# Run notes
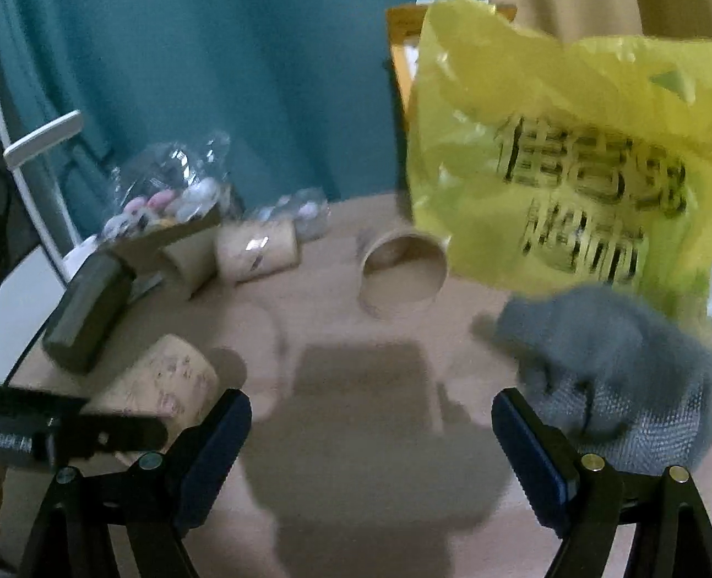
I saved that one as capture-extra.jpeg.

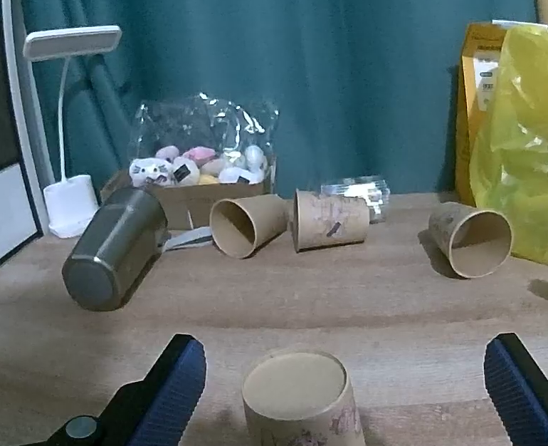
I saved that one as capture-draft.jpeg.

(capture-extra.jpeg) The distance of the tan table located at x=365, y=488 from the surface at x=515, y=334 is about 12.2 centimetres.
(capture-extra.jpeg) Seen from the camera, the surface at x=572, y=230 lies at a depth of 21.4 centimetres.
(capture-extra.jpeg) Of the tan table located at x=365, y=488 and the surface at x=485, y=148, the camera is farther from the surface at x=485, y=148.
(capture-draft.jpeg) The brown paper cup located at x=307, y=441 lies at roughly 18.1 centimetres from the camera.
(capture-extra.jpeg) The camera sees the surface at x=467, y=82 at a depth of 22.7 centimetres.
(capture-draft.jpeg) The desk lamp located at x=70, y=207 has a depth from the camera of 67.4 centimetres.
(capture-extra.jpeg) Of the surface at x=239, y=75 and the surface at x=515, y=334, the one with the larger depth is the surface at x=239, y=75.
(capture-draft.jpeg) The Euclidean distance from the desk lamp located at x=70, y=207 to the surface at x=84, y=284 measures 30.0 centimetres.
